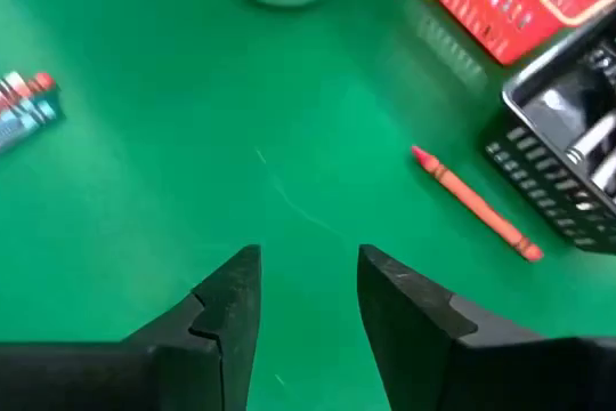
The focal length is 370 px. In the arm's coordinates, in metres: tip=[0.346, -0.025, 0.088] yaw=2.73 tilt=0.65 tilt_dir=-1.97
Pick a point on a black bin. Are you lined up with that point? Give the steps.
Black bin: at (526, 146)
Spot straight below the gripper: (303, 287)
Offset right in the picture ≈ 0.112 m
Offset up in the picture ≈ 0.068 m
Picture right, in the arm's axes = (cos(yaw), sin(yaw)) = (cos(2.73), sin(2.73)) = (-0.916, 0.400)
Picture up, in the arm's axes = (-sin(yaw), cos(yaw)) = (-0.400, -0.916)
Move = offset right × picture right + offset up × picture up = 0.112 × (-0.916, 0.400) + 0.068 × (-0.400, -0.916) = (-0.130, -0.017) m
Goal = tip + move = (0.346, -0.025) + (-0.130, -0.017) = (0.216, -0.042) m
Distance to move = √((-0.130)² + (-0.017)²) = 0.131 m
Lined up (within 0.02 m)? 0.131 ≥ 0.02, so no
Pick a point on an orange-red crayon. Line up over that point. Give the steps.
Orange-red crayon: at (470, 199)
Spot straight below the gripper: (303, 287)
Offset right in the picture ≈ 0.095 m
Offset up in the picture ≈ 0.049 m
Picture right, in the arm's axes = (cos(yaw), sin(yaw)) = (cos(2.73), sin(2.73)) = (-0.916, 0.400)
Picture up, in the arm's axes = (-sin(yaw), cos(yaw)) = (-0.400, -0.916)
Move = offset right × picture right + offset up × picture up = 0.095 × (-0.916, 0.400) + 0.049 × (-0.400, -0.916) = (-0.107, -0.007) m
Goal = tip + move = (0.346, -0.025) + (-0.107, -0.007) = (0.239, -0.032) m
Distance to move = √((-0.107)² + (-0.007)²) = 0.107 m
Lined up before moving (within 0.02 m)? 0.107 ≥ 0.02, so no
